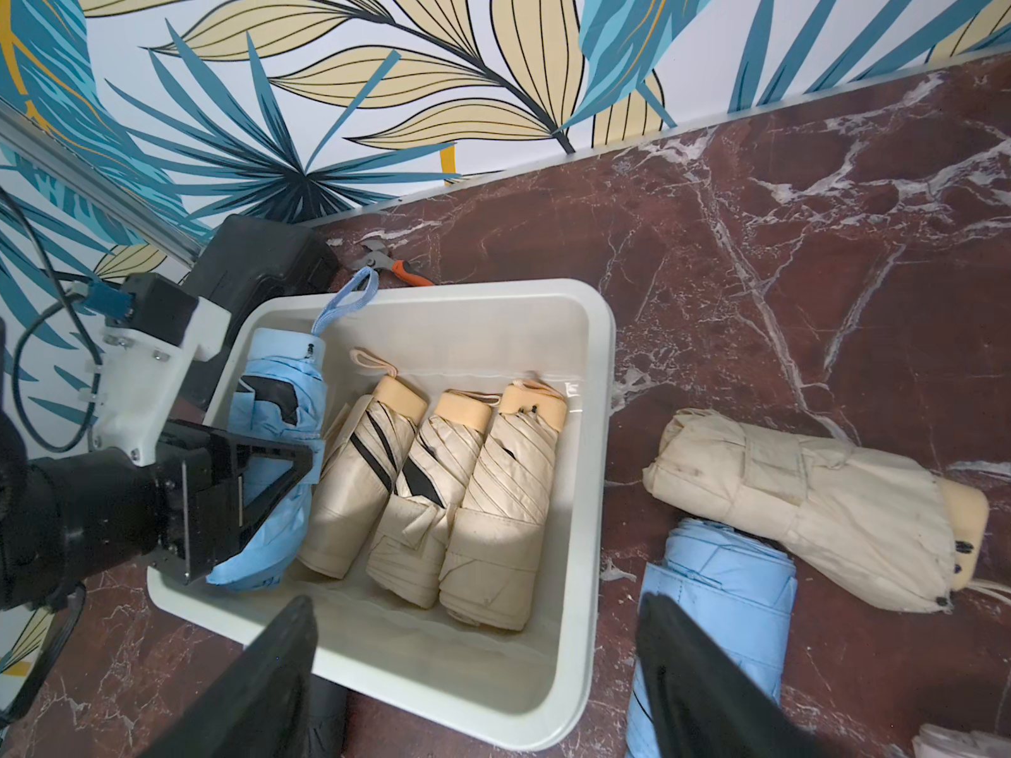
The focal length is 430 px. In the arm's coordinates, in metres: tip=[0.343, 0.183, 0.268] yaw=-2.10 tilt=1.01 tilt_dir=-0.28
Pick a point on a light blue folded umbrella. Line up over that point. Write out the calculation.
Light blue folded umbrella: at (276, 406)
Going straight down, the gripper lands at: (571, 621)
Offset right in the picture: about -0.191 m
Offset up in the picture: about 0.120 m
Picture right, in the arm's axes = (cos(yaw), sin(yaw)) = (cos(-2.10), sin(-2.10)) = (-0.505, -0.863)
Picture up, in the arm's axes = (-sin(yaw), cos(yaw)) = (0.863, -0.505)
Move = offset right * picture right + offset up * picture up = -0.191 * (-0.505, -0.863) + 0.120 * (0.863, -0.505) = (0.200, 0.104) m
Goal = tip + move = (0.343, 0.183) + (0.200, 0.104) = (0.543, 0.287) m
Length of the move = sqrt(0.200^2 + 0.104^2) = 0.225 m
Lined up to begin with (within 0.02 m)? 0.225 >= 0.02, so no
